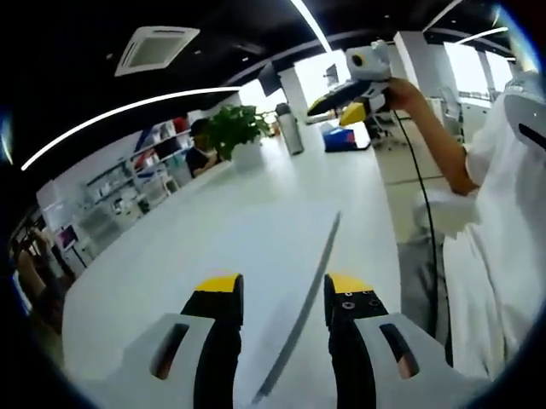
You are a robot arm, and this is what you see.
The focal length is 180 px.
the potted plant at (231, 129) depth (from camera) (cm) ... 72
the spot at pixel (288, 326) z distance from camera (cm) ... 14
the spot at pixel (195, 183) camera range (cm) ... 107
the blue box at (340, 137) behind the spot at pixel (355, 222) (depth) (cm) ... 39
the grey flask at (292, 129)/the spot at pixel (204, 175) farther from lens ... spot at pixel (204, 175)
the spot at pixel (167, 151) camera range (cm) ... 349
